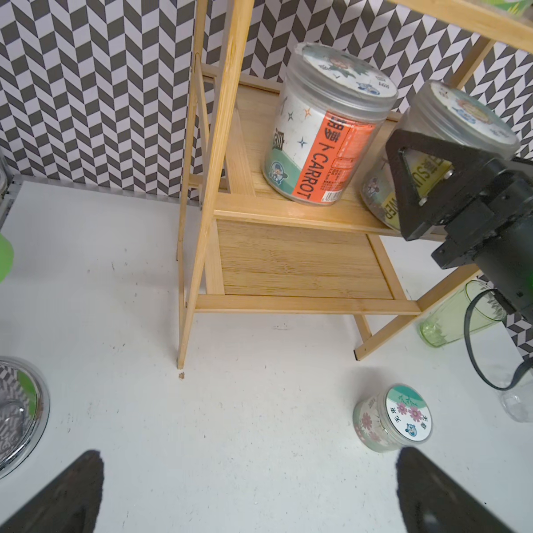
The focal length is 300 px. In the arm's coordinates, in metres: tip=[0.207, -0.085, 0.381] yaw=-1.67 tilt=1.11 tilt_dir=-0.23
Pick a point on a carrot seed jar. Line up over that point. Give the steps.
Carrot seed jar: pixel (319, 138)
Where the gripper would land: (164, 501)
Gap right in the image ≈ 0.062 m
Gap up in the image ≈ 0.196 m
Image right, in the arm's axes = (cos(yaw), sin(yaw)) = (cos(-1.67), sin(-1.67)) = (-0.099, -0.995)
Image up, in the arm's axes = (-sin(yaw), cos(yaw)) = (0.995, -0.099)
Move = gap right × image right + gap up × image up = 0.062 × (-0.099, -0.995) + 0.196 × (0.995, -0.099) = (0.189, -0.081) m
New position = tip + move = (0.207, -0.085) + (0.189, -0.081) = (0.396, -0.166) m
Length of the move = √(0.189² + (-0.081)²) = 0.206 m
Lined up to begin with (within 0.02 m)? 0.206 ≥ 0.02, so no
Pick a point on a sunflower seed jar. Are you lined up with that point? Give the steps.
Sunflower seed jar: pixel (462, 116)
Where the gripper would land: (164, 501)
Gap right in the image ≈ 0.167 m
Gap up in the image ≈ 0.218 m
Image right, in the arm's axes = (cos(yaw), sin(yaw)) = (cos(-1.67), sin(-1.67)) = (-0.099, -0.995)
Image up, in the arm's axes = (-sin(yaw), cos(yaw)) = (0.995, -0.099)
Move = gap right × image right + gap up × image up = 0.167 × (-0.099, -0.995) + 0.218 × (0.995, -0.099) = (0.200, -0.188) m
New position = tip + move = (0.207, -0.085) + (0.200, -0.188) = (0.407, -0.273) m
Length of the move = √(0.200² + (-0.188)²) = 0.274 m
Lined up (within 0.02 m)? 0.274 ≥ 0.02, so no
